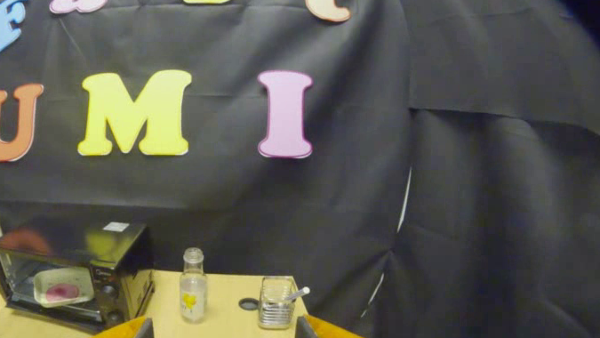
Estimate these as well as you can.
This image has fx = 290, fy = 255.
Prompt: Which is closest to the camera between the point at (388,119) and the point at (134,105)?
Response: the point at (134,105)

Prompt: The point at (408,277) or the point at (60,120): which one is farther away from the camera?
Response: the point at (408,277)

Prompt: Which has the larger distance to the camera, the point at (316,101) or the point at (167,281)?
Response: the point at (316,101)

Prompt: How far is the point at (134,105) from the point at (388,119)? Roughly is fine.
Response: 81 cm

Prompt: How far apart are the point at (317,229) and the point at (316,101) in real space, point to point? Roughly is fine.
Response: 45 cm

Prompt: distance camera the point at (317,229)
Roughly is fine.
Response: 90 cm

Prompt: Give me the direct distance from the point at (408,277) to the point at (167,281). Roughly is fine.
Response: 78 cm

